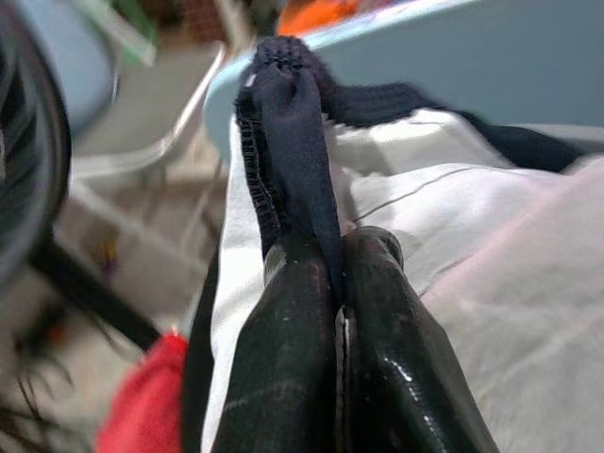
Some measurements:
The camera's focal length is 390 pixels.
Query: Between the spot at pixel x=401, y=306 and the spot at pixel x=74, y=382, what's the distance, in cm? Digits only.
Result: 103.0
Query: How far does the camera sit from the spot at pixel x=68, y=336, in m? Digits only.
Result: 0.948
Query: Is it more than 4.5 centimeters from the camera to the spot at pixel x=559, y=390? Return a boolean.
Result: true
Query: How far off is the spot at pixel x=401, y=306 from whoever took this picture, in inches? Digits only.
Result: 2.5
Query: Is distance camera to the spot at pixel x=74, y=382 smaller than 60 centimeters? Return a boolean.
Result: false
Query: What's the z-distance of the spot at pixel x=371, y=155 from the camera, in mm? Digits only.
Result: 141
